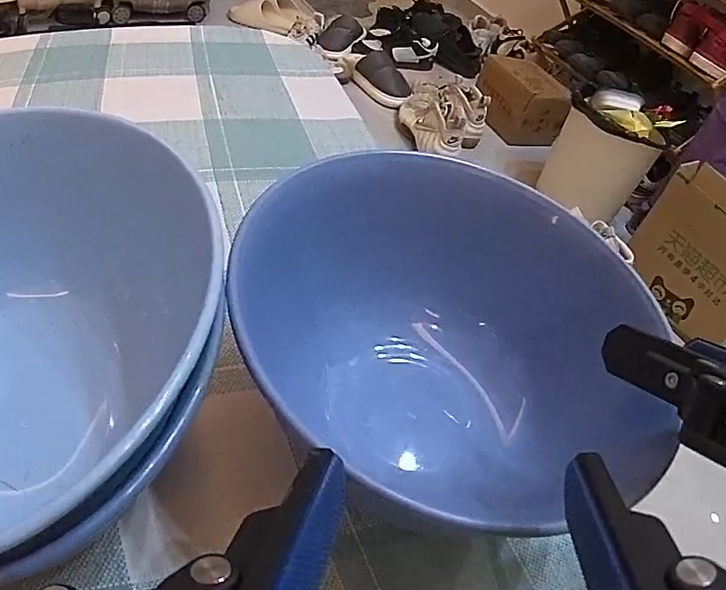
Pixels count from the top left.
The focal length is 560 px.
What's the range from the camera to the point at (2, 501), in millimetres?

Somewhere near 183 millimetres.

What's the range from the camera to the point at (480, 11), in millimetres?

I'd say 2803 millimetres.

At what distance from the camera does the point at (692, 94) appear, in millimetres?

Roughly 1483 millimetres from the viewpoint.

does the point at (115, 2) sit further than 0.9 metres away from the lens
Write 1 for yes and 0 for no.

1

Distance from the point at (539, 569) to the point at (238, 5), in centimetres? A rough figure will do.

Best guess: 244 centimetres.

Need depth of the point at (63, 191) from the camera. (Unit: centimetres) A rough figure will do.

23 centimetres.

